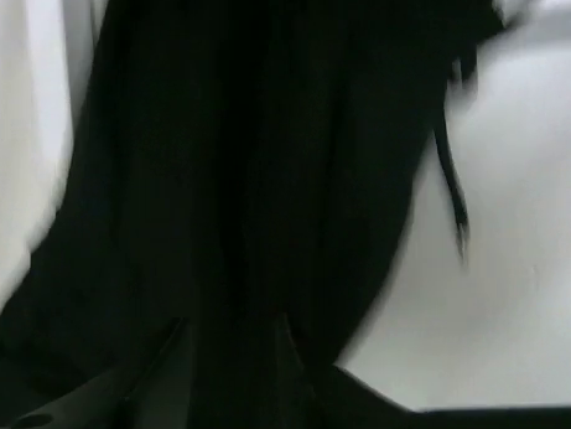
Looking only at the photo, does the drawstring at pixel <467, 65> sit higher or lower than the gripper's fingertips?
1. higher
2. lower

1

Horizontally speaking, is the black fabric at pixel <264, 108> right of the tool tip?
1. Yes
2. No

1

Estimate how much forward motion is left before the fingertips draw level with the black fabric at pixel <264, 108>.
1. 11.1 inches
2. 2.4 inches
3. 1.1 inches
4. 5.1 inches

4

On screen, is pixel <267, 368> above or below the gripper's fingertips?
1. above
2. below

2

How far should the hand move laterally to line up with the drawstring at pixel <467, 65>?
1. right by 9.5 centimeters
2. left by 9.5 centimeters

1

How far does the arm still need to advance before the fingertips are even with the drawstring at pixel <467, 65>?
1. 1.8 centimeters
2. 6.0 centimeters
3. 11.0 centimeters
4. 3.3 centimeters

3

